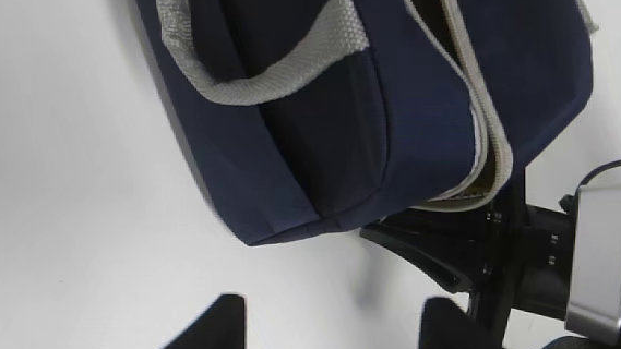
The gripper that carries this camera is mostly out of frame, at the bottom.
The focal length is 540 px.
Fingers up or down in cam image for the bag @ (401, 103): up
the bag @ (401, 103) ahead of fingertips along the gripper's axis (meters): 0.093
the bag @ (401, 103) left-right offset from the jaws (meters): right by 0.024
